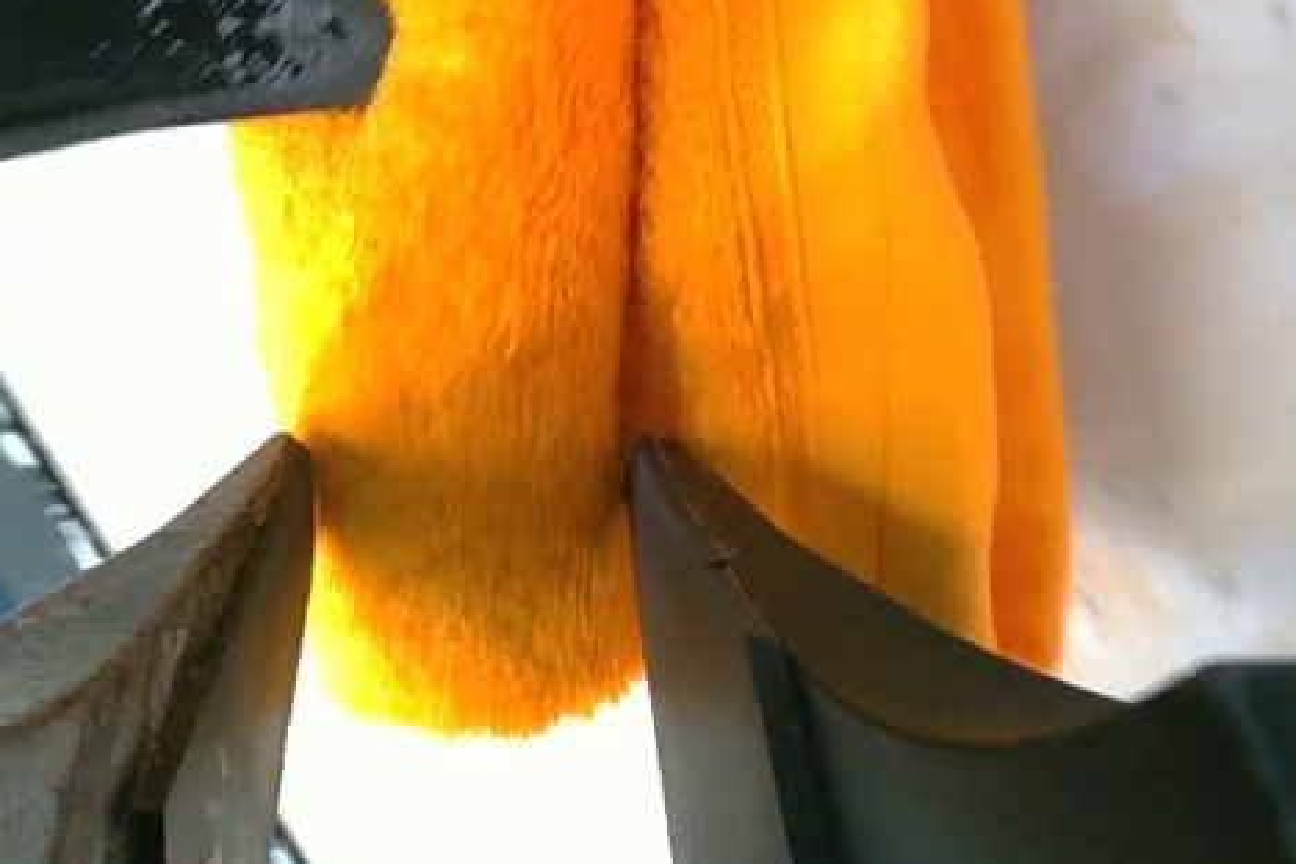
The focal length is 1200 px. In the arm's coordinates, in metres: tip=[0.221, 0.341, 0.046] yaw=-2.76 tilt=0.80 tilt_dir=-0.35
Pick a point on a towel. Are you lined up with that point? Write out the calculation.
Towel: at (660, 220)
Spot straight below the gripper: (478, 455)
Error right in the image: about 0.020 m
Error up in the image: about 0.033 m
Image right, in the arm's axes = (cos(yaw), sin(yaw)) = (cos(-2.76), sin(-2.76)) = (-0.928, -0.372)
Image up, in the arm's axes = (-sin(yaw), cos(yaw)) = (0.372, -0.928)
Move = error right * image right + error up * image up = 0.020 * (-0.928, -0.372) + 0.033 * (0.372, -0.928) = (-0.006, -0.038) m
Target = tip + move = (0.221, 0.341) + (-0.006, -0.038) = (0.215, 0.303) m
Length of the move = sqrt((-0.006)^2 + (-0.038)^2) = 0.038 m
Lined up (within 0.02 m)? 0.038 >= 0.02, so no
